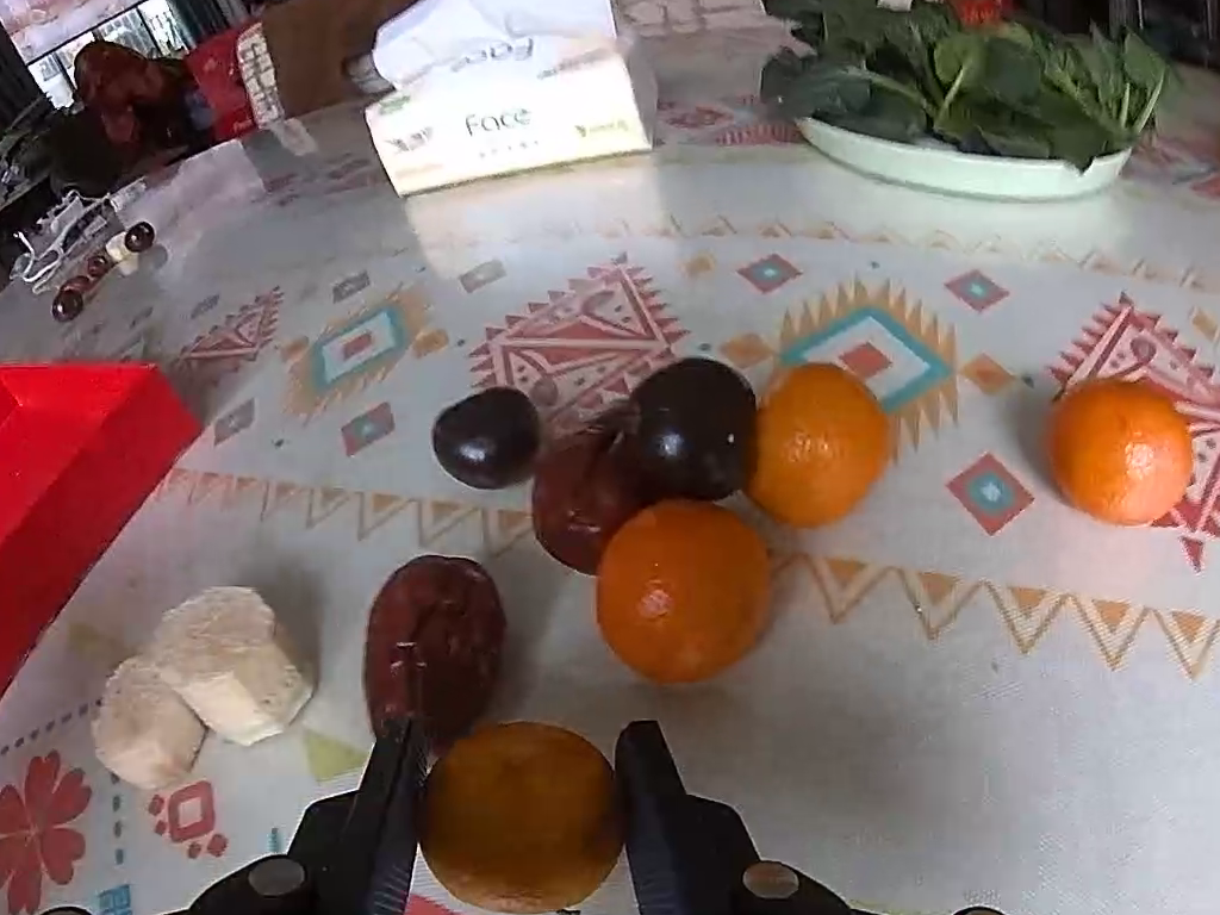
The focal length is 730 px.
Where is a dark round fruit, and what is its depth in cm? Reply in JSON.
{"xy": [480, 440], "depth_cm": 17.9}
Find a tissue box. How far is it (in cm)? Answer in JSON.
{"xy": [467, 122], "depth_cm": 31.3}
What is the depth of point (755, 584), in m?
0.125
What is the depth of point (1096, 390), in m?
0.116
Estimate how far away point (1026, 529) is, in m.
0.135
